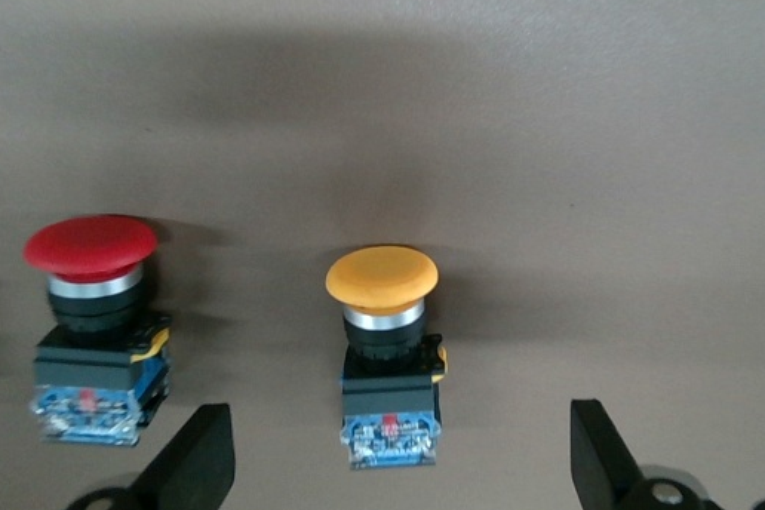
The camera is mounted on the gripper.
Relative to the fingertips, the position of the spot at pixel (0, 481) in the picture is lower.
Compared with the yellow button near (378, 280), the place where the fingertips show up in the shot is lower.
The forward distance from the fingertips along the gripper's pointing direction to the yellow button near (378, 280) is 0.039 m.
